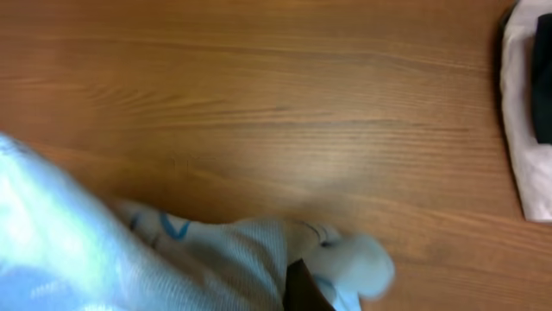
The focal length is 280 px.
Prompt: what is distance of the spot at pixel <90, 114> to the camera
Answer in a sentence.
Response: Measured from the camera, the spot at pixel <90, 114> is 0.489 m away.

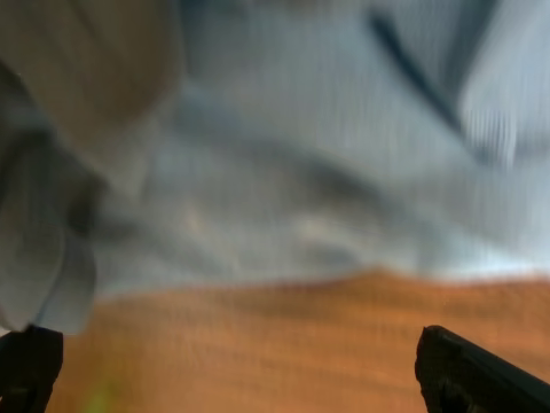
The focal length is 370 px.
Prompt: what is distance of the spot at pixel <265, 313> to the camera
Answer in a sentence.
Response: Measured from the camera, the spot at pixel <265, 313> is 0.134 m away.

